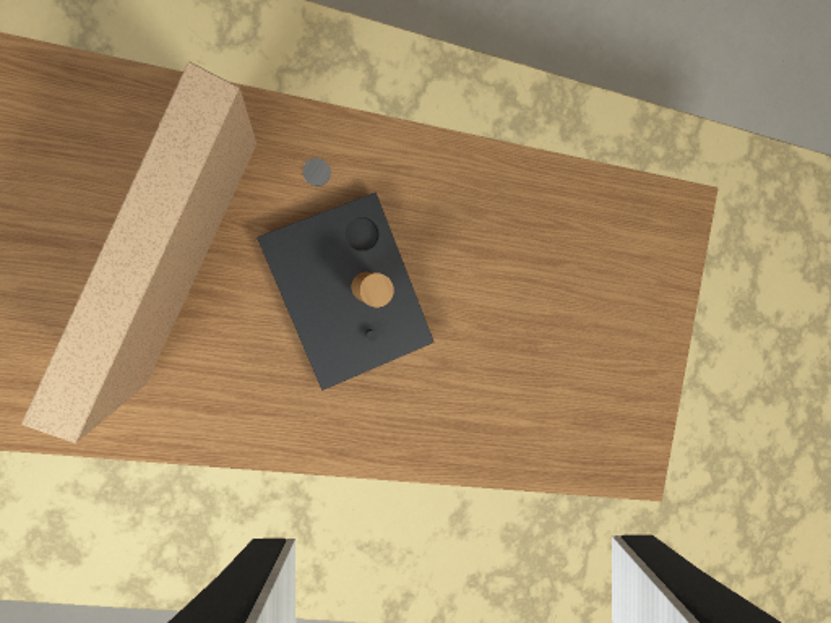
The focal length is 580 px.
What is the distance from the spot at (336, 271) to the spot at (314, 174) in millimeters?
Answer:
About 89 mm
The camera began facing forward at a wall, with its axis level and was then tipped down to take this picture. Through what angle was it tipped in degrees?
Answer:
About 77 deg
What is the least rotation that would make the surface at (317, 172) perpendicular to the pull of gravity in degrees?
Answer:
About 0 deg
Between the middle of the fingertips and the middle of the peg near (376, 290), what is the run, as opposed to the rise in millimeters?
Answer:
About 53 mm
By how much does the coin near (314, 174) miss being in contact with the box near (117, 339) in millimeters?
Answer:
About 43 mm
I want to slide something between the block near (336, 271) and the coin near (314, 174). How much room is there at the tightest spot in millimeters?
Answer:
About 23 mm
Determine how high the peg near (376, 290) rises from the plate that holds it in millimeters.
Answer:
About 65 mm
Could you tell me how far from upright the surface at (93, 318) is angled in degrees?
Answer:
About 90 deg
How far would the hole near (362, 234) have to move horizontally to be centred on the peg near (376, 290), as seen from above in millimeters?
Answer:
About 45 mm
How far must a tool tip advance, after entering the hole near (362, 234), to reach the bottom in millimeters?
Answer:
About 10 mm
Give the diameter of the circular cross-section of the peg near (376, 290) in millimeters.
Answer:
About 26 mm
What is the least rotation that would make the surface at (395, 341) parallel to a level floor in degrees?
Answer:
About 0 deg
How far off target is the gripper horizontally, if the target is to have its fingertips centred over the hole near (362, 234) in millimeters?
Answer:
About 93 mm
